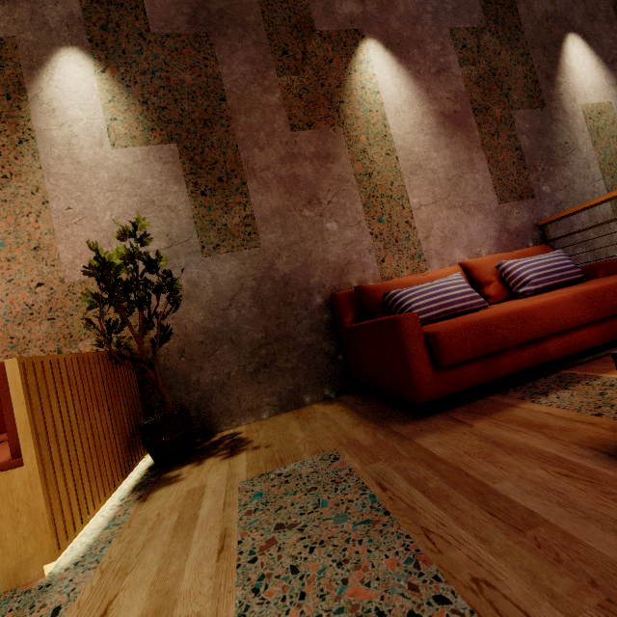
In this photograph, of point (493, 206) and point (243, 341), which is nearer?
point (243, 341)

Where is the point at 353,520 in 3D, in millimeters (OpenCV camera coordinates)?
(147, 696, 1015)

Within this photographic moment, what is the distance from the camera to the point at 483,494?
38.8 inches

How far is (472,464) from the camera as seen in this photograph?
3.82 feet

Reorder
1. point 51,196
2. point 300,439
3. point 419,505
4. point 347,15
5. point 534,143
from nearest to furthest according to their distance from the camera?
point 419,505 < point 300,439 < point 51,196 < point 347,15 < point 534,143

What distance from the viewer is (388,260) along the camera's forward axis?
289cm

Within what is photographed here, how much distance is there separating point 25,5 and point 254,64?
181 centimetres

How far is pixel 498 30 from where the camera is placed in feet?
11.3

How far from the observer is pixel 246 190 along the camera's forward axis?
2674 mm

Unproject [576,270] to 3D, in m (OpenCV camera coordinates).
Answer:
(2.15, -0.31, 2.48)

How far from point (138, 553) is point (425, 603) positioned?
3.30 feet

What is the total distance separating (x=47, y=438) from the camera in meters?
1.24

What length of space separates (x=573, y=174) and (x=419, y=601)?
14.6 feet

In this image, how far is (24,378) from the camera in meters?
1.19

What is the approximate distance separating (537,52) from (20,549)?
5818 mm

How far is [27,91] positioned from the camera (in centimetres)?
240

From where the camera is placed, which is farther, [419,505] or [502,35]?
[502,35]

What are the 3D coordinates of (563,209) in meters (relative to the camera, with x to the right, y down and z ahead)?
(2.80, -1.08, 3.38)

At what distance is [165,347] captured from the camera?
7.91ft

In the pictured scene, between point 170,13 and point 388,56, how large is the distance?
206 cm

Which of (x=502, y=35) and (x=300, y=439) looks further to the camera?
(x=502, y=35)

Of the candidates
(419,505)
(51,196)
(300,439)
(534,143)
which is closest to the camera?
(419,505)

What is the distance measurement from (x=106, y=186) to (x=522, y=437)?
123 inches
